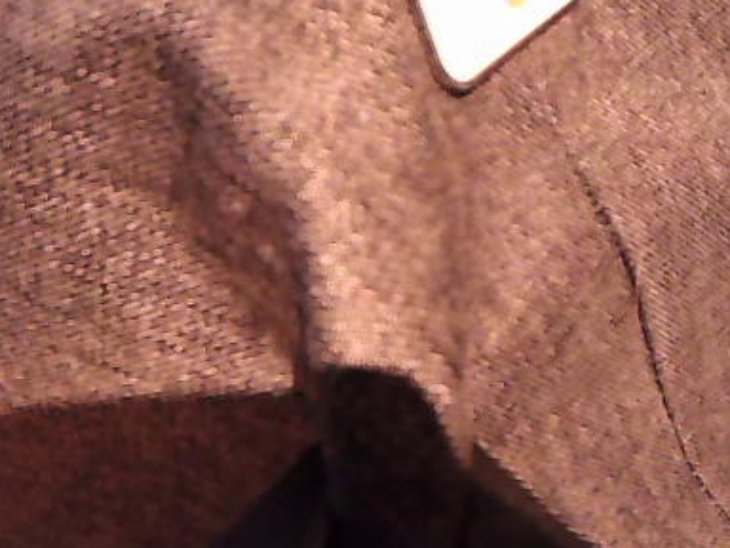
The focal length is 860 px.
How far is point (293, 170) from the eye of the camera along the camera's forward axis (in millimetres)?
107

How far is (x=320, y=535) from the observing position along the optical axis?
3.87 inches

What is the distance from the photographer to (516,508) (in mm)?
101

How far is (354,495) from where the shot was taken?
0.115 metres

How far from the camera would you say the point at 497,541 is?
0.308 ft

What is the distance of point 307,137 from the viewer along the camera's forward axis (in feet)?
0.353

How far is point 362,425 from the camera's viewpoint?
10.9cm
